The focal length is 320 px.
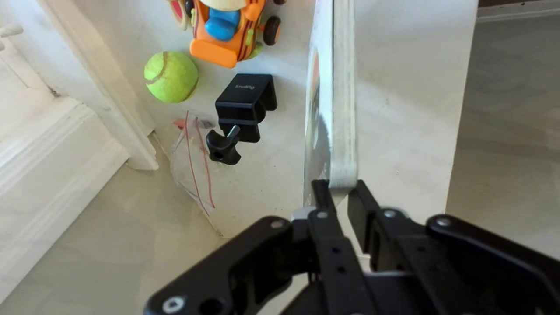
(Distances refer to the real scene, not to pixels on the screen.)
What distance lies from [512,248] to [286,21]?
1.011 feet

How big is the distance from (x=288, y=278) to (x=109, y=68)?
45.3 cm

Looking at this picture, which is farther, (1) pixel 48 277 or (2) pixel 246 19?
(1) pixel 48 277

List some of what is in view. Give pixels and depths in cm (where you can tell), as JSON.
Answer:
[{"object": "tennis ball", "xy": [171, 76], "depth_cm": 38.8}, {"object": "orange toy car", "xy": [227, 33], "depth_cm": 31.2}, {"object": "clear plastic bag", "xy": [192, 162]}, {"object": "black clamp", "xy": [245, 103], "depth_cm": 36.1}]

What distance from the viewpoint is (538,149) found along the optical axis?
0.736 meters

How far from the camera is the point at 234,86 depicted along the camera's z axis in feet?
1.284

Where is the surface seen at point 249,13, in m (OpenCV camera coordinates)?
(-0.030, -0.134, 0.295)

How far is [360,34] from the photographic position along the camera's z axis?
33.1cm

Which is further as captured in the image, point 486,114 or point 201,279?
point 486,114

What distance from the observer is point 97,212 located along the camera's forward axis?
482 millimetres

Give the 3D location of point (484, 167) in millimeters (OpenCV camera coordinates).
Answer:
(465, 18, 737)

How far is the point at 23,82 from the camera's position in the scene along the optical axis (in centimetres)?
41.0

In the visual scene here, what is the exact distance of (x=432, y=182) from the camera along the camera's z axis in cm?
44.5

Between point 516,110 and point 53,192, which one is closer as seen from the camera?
point 53,192

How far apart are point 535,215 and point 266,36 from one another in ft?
2.069

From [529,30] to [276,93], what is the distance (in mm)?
1156

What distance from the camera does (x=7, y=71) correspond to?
1.290 ft

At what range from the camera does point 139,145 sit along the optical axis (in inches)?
18.82
